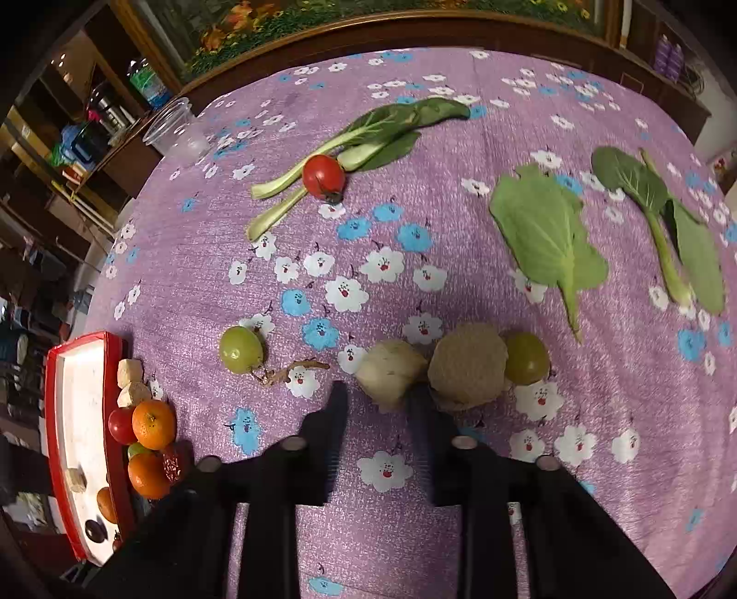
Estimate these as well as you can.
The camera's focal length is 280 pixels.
How far are the pale chunk near x=392, y=368 and pixel x=344, y=512 from each other (m)? Round it.
0.08m.
How far are the red tomato near x=323, y=175 and the green grape near x=240, y=348 from each other (m)? Round it.
0.13m.
How far are pixel x=167, y=439 and pixel x=190, y=289 from each other (m)? Round it.
0.12m.
How far are pixel x=275, y=201 and pixel x=454, y=535 from each other (m)? Round it.
0.26m.
How far are pixel x=197, y=264 and pixel x=394, y=380 from each other (m)? Round it.
0.20m.
